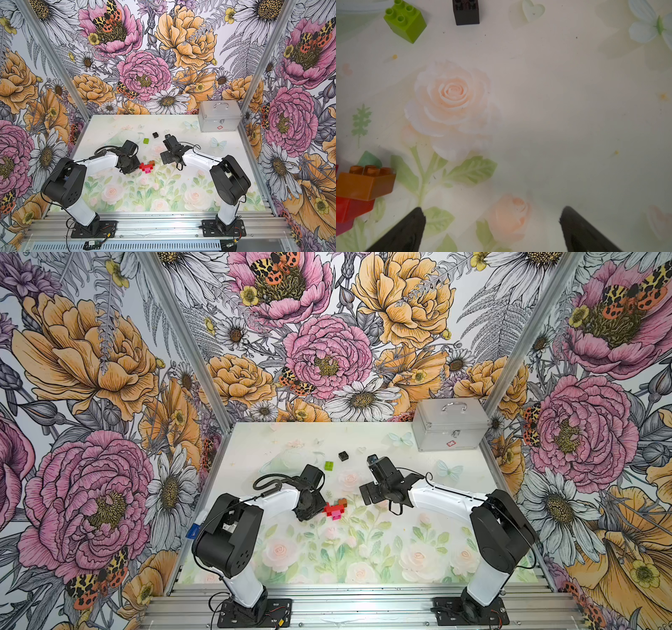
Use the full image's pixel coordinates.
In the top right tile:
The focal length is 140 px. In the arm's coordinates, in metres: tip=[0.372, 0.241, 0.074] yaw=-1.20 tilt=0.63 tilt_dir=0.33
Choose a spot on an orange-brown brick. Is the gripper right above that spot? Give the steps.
Orange-brown brick: pixel (364, 185)
Going straight down, the gripper lands at: (491, 190)
Offset right in the picture ≈ -0.118 m
Offset up in the picture ≈ 0.009 m
Picture right, in the arm's axes = (cos(yaw), sin(yaw)) = (cos(-1.20), sin(-1.20)) = (0.362, -0.932)
Picture up, in the arm's axes = (-sin(yaw), cos(yaw)) = (0.932, 0.362)
Move = offset right * picture right + offset up * picture up = -0.118 * (0.362, -0.932) + 0.009 * (0.932, 0.362) = (-0.034, 0.113) m
New position = tip + move = (0.372, 0.241) + (-0.034, 0.113) = (0.338, 0.354) m
Distance to move = sqrt((-0.034)^2 + 0.113^2) = 0.118 m
Lined up (within 0.02 m)? 0.118 >= 0.02, so no
